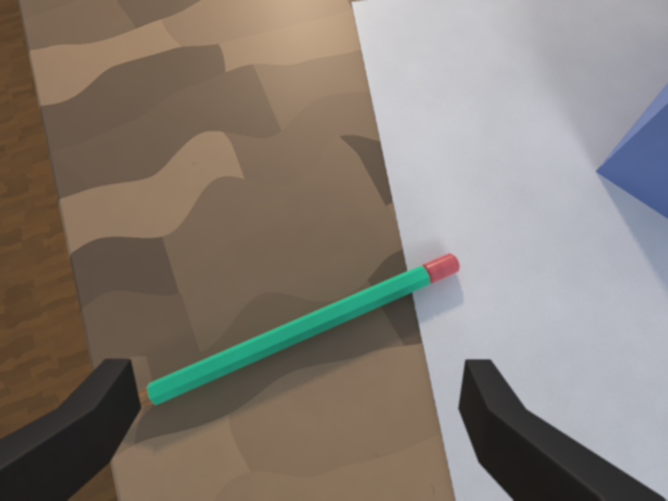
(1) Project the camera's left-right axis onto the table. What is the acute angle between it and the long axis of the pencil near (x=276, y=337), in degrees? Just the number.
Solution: 24
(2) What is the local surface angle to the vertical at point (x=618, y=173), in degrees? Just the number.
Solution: 0
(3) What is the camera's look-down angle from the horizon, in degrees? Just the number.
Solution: 69
